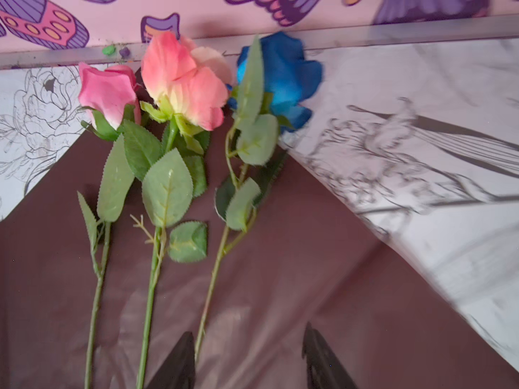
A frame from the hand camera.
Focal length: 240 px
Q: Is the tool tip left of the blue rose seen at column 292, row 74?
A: Yes.
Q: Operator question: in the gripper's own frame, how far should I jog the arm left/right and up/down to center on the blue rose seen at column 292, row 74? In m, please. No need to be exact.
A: 0.03 to the right / 0.09 up
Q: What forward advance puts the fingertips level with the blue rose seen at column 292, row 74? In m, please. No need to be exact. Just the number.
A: 0.12
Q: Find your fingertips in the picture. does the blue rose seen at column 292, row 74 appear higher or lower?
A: Higher.
